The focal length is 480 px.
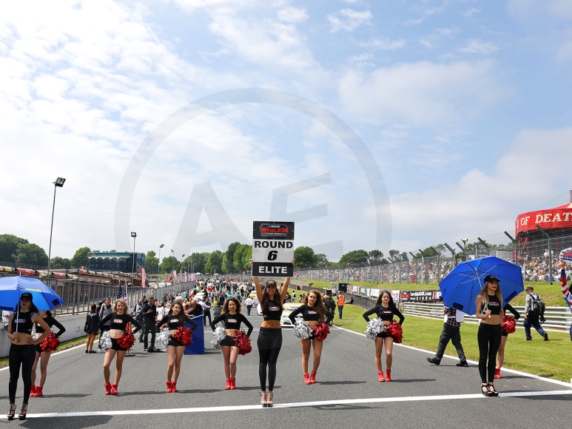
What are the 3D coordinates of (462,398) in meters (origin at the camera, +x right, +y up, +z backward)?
(2.89, -3.02, -8.06)

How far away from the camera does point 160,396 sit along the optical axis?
27.8 ft

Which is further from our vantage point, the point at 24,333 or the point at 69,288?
the point at 69,288

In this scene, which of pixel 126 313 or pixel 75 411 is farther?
pixel 126 313

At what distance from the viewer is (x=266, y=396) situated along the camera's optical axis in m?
7.65

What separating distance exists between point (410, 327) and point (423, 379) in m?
17.7

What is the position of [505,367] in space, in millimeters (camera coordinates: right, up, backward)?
(5016, -3544, -11398)

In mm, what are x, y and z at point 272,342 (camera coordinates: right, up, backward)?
(-235, -2184, -8193)

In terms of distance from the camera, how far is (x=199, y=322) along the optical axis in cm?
1612

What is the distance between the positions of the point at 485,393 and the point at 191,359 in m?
8.53

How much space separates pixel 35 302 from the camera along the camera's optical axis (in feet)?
25.4

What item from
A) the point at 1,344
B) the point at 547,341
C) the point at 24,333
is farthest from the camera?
the point at 547,341

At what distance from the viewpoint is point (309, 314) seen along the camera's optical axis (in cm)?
974

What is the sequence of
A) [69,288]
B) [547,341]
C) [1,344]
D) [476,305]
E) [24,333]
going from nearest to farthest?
1. [24,333]
2. [476,305]
3. [1,344]
4. [547,341]
5. [69,288]

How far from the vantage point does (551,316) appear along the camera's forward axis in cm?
2250

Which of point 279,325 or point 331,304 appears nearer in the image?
point 279,325

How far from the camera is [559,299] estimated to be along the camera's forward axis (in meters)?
25.6

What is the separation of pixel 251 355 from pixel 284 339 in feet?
17.5

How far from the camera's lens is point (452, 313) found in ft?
38.8

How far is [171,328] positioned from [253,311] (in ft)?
130

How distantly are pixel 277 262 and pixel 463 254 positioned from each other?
25150 millimetres

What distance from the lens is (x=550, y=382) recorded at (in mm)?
9415

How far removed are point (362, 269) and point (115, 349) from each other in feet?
161
